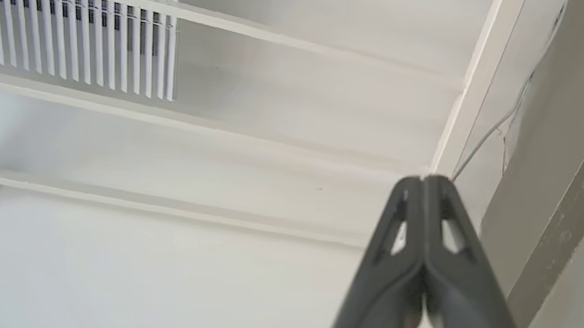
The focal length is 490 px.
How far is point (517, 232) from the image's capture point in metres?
0.865

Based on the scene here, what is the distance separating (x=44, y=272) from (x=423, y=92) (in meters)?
0.809

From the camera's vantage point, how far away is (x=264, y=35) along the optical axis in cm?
78.8

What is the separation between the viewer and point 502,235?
93.0cm

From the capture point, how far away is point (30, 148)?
41.61 inches

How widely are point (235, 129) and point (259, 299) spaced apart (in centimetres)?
35.9

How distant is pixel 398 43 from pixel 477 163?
332 millimetres

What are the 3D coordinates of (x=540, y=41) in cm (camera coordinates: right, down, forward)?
(51.0, -25.6, 92.1)

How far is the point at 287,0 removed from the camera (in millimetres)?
1008

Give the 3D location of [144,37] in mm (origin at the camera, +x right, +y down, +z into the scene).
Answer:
(-236, -212, 881)

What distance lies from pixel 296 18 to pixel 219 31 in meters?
0.159

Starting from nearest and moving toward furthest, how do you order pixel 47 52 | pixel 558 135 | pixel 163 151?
pixel 558 135, pixel 47 52, pixel 163 151

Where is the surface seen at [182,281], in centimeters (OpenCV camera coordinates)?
(-20.2, 22.7, 102.6)

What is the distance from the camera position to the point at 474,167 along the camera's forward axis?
3.523 ft

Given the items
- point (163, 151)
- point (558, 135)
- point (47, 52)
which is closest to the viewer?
point (558, 135)

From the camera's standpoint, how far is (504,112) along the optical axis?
102.7cm

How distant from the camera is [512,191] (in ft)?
3.026

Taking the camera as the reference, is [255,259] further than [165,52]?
Yes

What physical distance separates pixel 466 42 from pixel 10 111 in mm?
906

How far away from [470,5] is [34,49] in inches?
31.15

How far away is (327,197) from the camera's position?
1068mm

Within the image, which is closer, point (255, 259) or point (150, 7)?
point (150, 7)

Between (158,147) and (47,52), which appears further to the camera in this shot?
(158,147)
